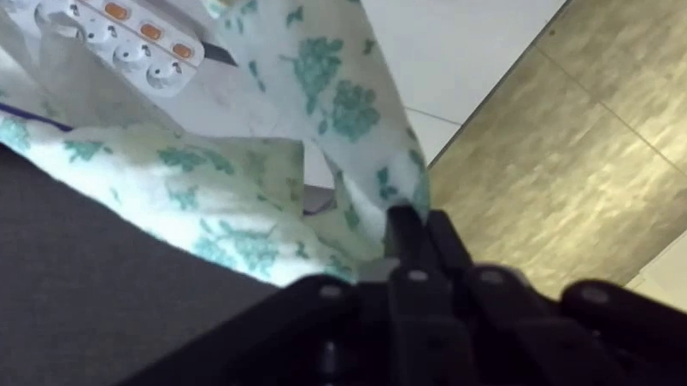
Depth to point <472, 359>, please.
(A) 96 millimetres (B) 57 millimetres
A

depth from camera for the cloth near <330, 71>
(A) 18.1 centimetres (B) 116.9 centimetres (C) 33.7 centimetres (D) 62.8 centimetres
A

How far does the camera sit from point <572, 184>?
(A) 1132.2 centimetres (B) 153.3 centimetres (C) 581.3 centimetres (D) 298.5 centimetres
D

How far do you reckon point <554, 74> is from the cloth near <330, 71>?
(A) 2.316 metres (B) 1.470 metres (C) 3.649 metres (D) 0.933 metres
A

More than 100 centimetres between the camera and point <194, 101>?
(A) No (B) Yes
A

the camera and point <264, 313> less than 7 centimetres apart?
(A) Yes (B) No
B

